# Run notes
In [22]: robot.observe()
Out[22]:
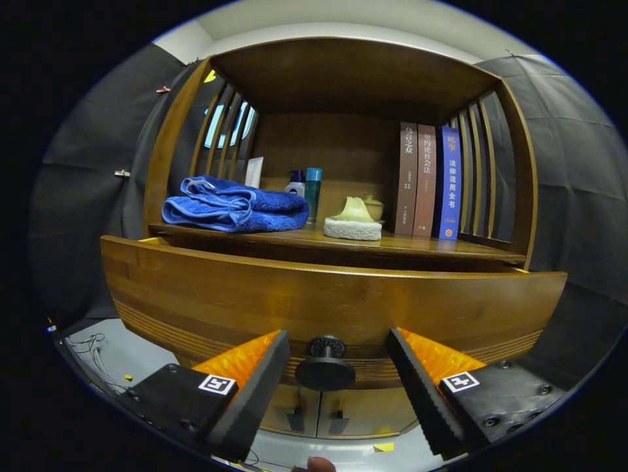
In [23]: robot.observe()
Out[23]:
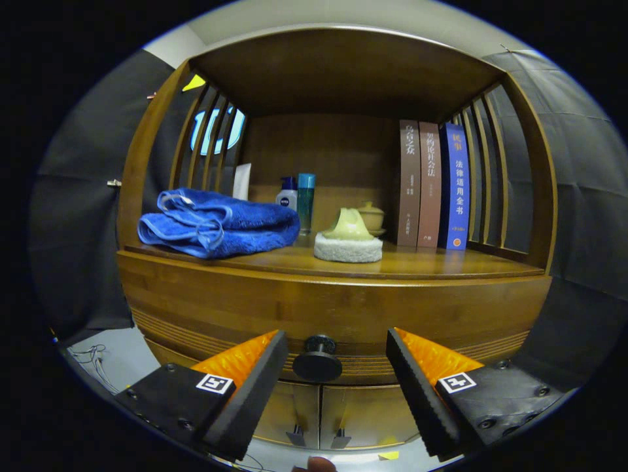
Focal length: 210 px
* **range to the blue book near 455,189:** 295 millimetres
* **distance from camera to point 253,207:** 254 millimetres
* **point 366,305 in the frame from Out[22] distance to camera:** 138 millimetres
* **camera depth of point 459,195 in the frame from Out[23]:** 294 millimetres
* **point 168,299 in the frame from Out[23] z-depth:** 177 millimetres
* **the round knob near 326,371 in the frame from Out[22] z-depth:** 107 millimetres
